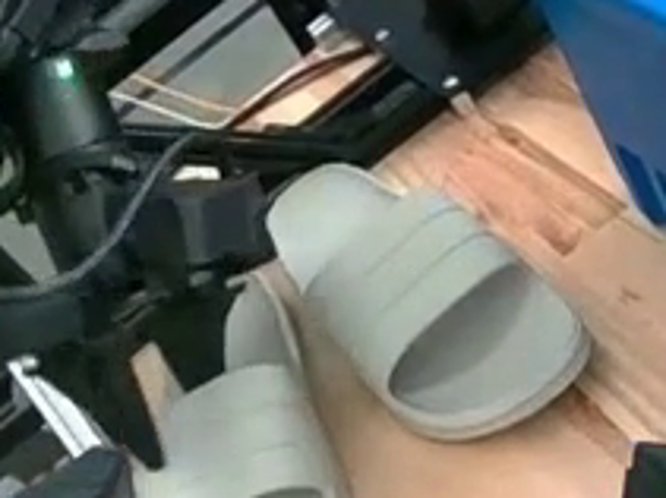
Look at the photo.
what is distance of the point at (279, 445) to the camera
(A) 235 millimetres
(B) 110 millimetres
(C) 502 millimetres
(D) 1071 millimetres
C
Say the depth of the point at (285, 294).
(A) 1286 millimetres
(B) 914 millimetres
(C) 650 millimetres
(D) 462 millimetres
C
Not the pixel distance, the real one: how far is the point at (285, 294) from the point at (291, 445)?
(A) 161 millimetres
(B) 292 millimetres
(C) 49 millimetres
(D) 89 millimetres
A
